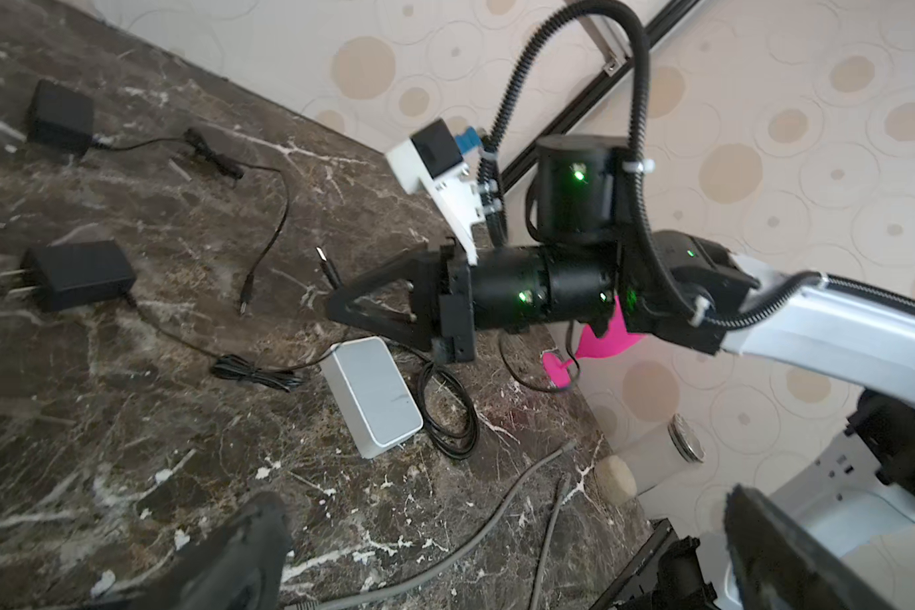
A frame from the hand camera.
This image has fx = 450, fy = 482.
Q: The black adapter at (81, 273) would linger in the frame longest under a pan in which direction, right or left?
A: Left
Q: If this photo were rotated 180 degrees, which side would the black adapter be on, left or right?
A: Right
